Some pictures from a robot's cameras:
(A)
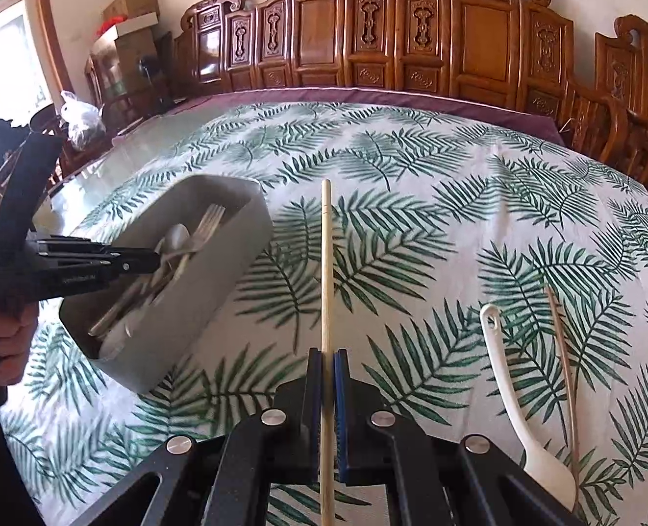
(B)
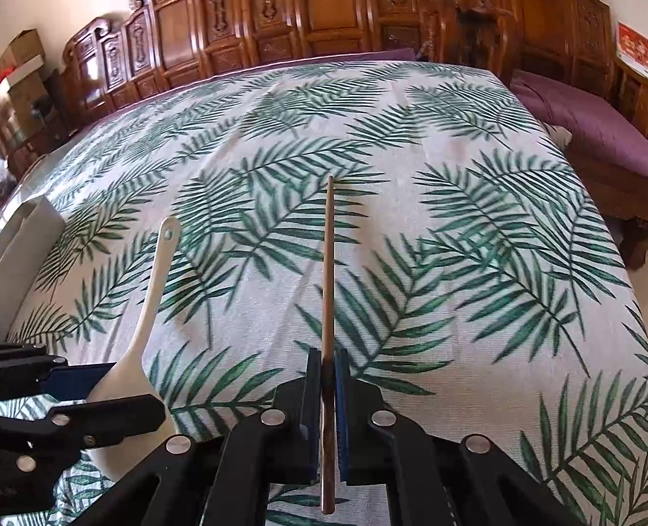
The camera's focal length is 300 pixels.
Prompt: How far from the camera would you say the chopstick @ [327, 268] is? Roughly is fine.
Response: Approximately 0.16 m

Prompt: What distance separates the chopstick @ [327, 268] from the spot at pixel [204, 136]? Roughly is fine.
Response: Approximately 0.27 m

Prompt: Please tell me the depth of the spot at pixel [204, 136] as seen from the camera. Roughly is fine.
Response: Approximately 0.32 m

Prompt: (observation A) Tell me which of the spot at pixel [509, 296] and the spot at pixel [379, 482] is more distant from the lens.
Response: The spot at pixel [509, 296]

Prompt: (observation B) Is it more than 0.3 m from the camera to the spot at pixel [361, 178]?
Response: Nope

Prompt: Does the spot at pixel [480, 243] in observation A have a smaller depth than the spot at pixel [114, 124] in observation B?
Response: Yep

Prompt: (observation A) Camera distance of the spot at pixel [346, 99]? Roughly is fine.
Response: Approximately 0.96 m

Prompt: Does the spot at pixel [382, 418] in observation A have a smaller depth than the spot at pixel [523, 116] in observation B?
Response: Yep

